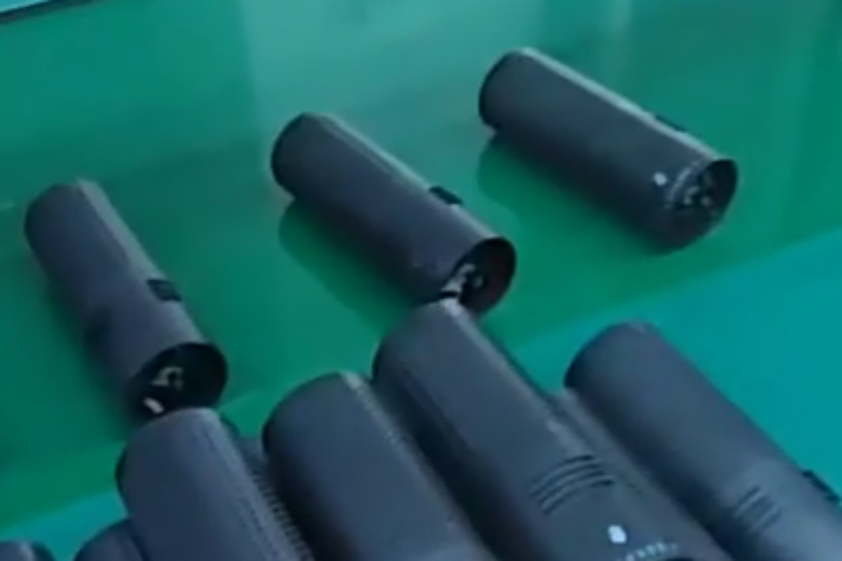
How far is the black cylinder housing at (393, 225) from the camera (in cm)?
68.8
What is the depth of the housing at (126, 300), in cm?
64.6
